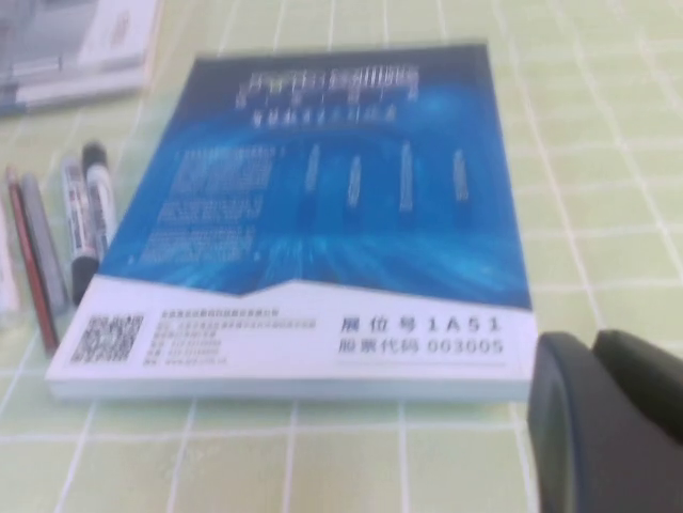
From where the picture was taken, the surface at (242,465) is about 27 centimetres away.
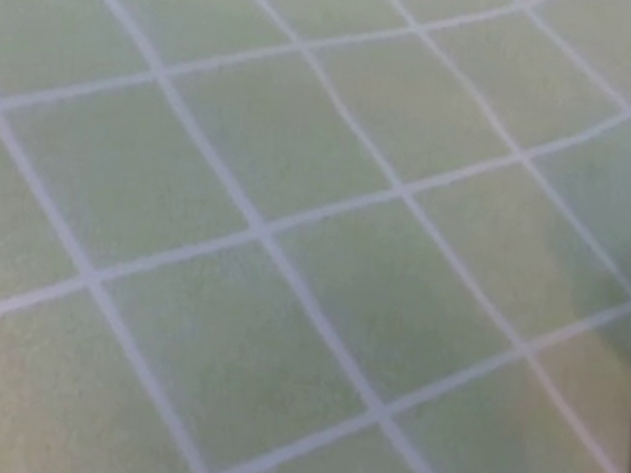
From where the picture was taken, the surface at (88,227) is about 24 centimetres away.
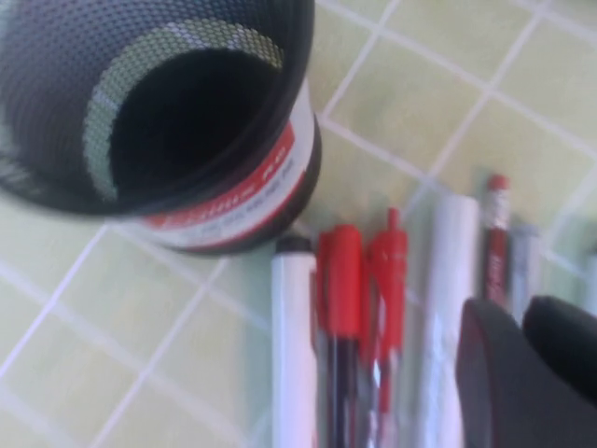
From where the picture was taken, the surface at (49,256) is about 23 centimetres away.
